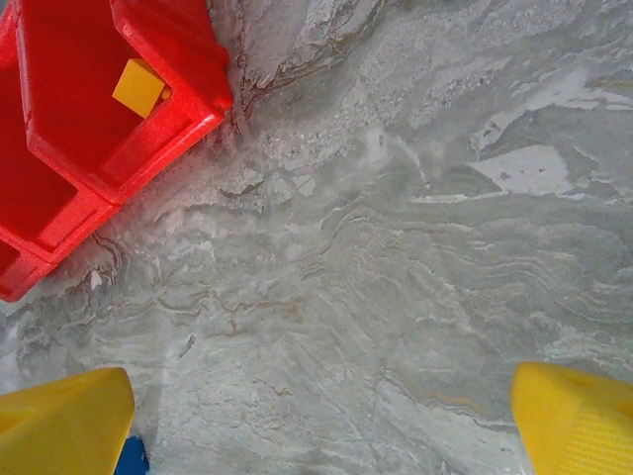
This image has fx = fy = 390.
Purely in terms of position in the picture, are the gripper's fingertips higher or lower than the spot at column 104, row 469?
higher
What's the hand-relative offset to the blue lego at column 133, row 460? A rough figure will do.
14 cm left, then 20 cm down, then 12 cm forward
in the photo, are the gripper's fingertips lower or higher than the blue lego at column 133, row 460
higher
